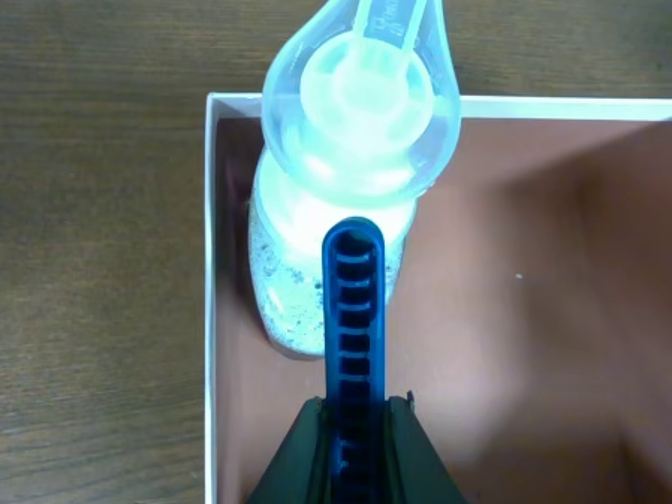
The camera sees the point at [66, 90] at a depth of 25.8 cm.
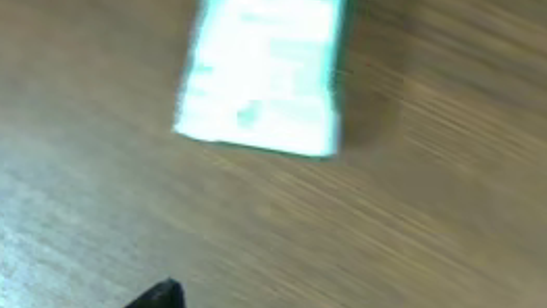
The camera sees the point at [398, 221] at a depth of 26.1 cm.
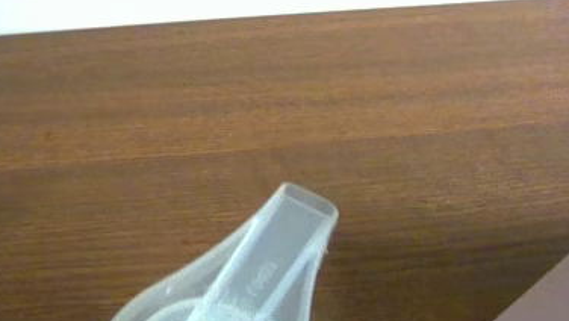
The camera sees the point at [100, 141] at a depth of 32.4 cm.
